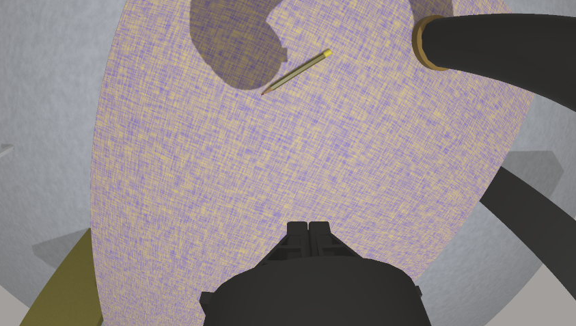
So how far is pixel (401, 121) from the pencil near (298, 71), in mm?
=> 184
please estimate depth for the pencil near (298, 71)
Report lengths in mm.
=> 336
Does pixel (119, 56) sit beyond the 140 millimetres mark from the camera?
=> yes
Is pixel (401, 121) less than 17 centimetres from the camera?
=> no
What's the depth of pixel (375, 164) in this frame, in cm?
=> 41.0
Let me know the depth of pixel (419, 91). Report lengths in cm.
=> 36.2
